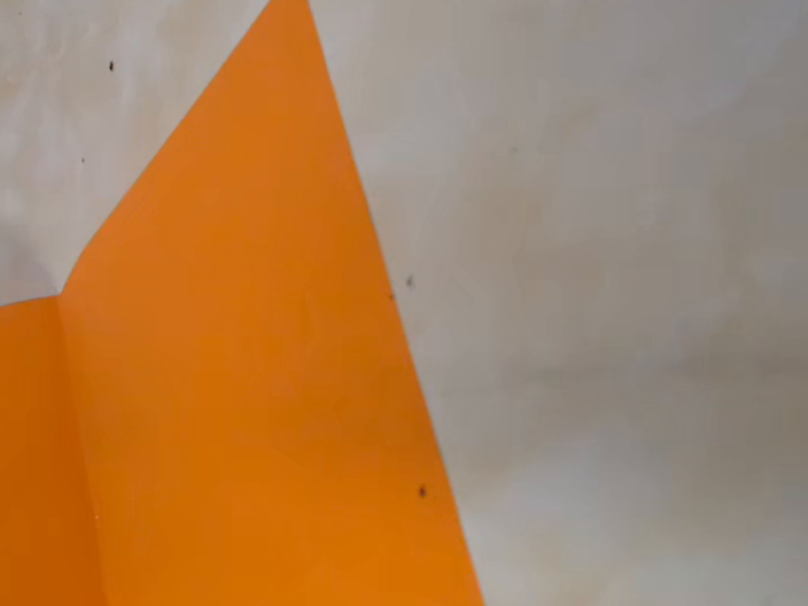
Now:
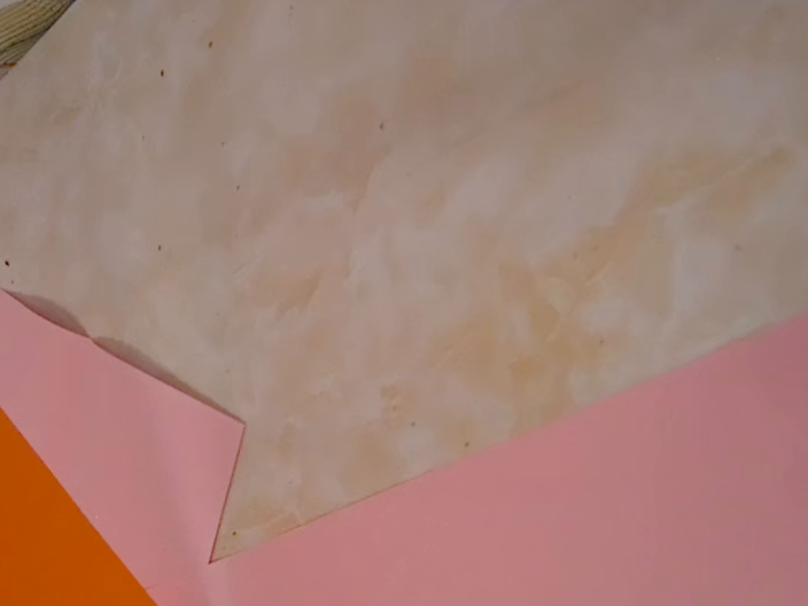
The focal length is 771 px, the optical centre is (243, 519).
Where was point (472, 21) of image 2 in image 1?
[607, 120]
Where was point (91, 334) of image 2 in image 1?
hidden
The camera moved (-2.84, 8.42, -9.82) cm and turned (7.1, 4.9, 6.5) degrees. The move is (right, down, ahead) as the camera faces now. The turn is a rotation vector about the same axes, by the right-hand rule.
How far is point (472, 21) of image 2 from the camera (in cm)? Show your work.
Same point in image 1: (607, 120)
Lens distortion: small, but non-square pixels can throw off triangulation
Estimated depth: about 20.4 cm
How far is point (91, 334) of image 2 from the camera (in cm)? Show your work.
Same point in image 1: hidden, so can't triangulate
Estimated depth: about 33.3 cm
